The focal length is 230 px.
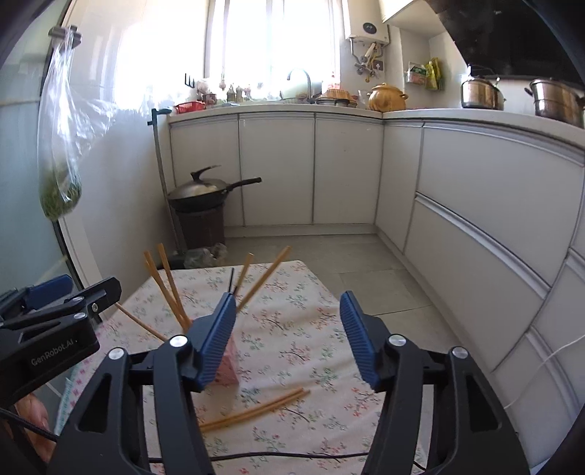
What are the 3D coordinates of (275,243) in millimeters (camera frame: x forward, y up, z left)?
(1331, -10, 79)

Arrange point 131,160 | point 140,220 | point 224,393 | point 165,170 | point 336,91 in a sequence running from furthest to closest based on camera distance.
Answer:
point 336,91 → point 165,170 → point 140,220 → point 131,160 → point 224,393

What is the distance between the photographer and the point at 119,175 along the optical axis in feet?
2.134

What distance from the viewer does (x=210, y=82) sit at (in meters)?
1.368

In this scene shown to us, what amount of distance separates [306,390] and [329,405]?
0.151ft

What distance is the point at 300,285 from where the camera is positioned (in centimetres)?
54.9

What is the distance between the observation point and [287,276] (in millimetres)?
584

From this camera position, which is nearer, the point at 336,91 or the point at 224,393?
the point at 224,393

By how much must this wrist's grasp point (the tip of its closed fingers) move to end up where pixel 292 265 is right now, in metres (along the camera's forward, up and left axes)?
(0.500, -0.029, -0.010)

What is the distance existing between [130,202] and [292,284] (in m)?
0.734

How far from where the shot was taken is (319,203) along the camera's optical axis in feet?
4.252

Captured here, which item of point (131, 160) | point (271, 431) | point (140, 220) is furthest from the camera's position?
point (140, 220)

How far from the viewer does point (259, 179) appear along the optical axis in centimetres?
90.2

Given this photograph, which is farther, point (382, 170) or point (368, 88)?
point (368, 88)

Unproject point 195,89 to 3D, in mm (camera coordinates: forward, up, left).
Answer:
(1307, 1148, 705)

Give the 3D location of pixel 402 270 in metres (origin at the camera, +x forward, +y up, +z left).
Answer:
(1.054, -0.149, -0.590)

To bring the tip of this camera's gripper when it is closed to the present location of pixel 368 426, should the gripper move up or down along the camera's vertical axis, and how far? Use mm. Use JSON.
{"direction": "down", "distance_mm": 240}

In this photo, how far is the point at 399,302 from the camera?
2.785ft

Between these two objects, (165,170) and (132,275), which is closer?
(132,275)

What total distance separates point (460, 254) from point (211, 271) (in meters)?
0.810

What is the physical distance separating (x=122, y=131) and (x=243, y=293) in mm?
773

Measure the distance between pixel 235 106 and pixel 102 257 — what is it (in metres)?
0.951

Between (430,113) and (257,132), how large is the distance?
84.9 cm

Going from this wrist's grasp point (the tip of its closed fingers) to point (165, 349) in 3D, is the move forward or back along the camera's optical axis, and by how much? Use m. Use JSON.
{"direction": "back", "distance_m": 0.062}

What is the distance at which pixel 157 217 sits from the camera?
980 millimetres

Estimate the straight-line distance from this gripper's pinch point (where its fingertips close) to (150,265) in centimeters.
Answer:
25.0

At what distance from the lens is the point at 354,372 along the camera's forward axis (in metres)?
0.331
